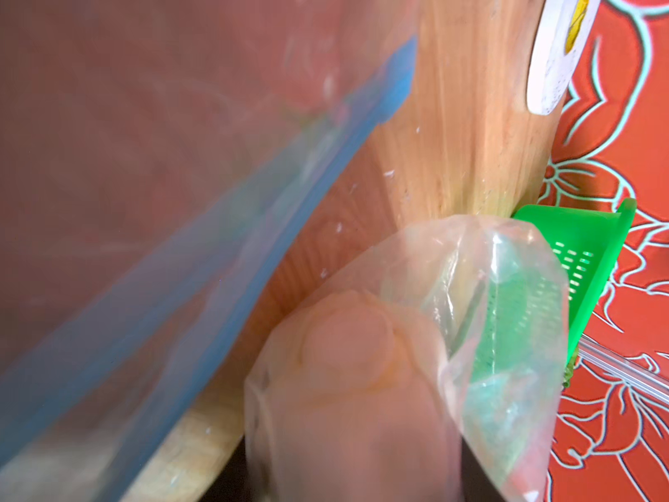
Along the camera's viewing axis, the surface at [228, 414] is 10.2 centimetres out.
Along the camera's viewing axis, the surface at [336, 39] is 7.5 centimetres out.
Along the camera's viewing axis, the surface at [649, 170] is 31.8 centimetres out.
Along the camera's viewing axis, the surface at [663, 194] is 32.5 centimetres out.
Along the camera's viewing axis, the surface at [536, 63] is 17.6 centimetres out.
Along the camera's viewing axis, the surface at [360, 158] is 9.9 centimetres out.
